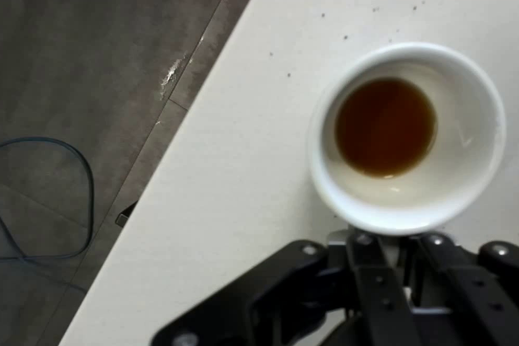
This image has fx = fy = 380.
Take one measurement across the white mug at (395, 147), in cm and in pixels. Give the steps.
Physical size ≈ 6.5 cm
Edge pixels: (330, 207), (482, 70)
Size in the image = sqrt((482 - 330)^2 + (207 - 70)^2) = 205 px
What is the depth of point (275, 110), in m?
0.167
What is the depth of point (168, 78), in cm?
98.3
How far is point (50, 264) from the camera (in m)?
1.131
